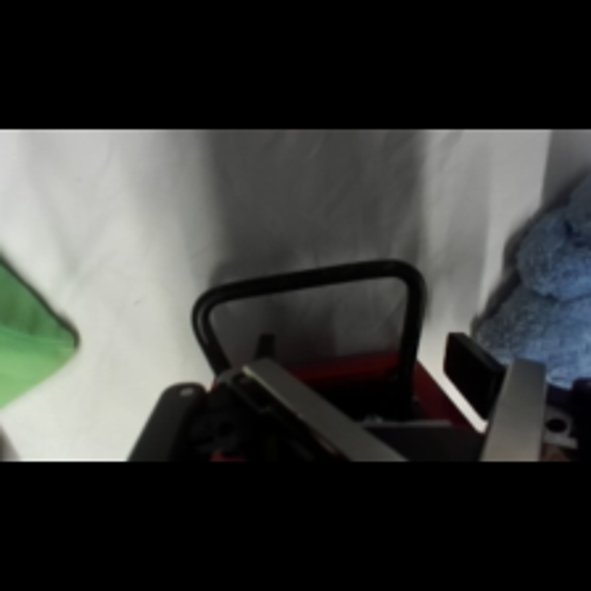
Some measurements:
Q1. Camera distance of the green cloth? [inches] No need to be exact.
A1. 6

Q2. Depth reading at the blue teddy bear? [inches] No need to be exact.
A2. 6

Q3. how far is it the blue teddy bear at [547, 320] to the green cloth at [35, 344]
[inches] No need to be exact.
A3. 10

